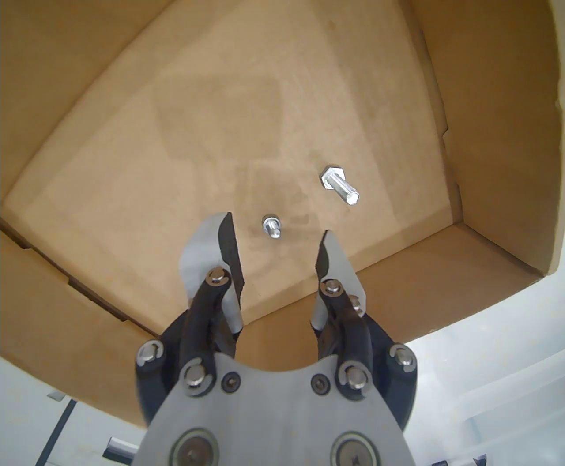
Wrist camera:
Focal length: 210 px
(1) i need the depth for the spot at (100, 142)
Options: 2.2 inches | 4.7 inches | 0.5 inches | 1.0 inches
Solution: 4.7 inches
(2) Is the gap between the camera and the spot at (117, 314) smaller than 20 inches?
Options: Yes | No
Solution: Yes
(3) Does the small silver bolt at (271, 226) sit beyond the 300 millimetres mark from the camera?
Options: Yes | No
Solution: No
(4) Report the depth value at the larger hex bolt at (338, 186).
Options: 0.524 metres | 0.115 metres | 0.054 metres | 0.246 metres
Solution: 0.115 metres
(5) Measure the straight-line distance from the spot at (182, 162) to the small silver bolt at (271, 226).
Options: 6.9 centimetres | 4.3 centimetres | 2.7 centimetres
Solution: 6.9 centimetres
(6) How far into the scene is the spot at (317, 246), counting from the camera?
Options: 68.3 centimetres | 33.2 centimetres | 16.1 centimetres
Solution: 16.1 centimetres
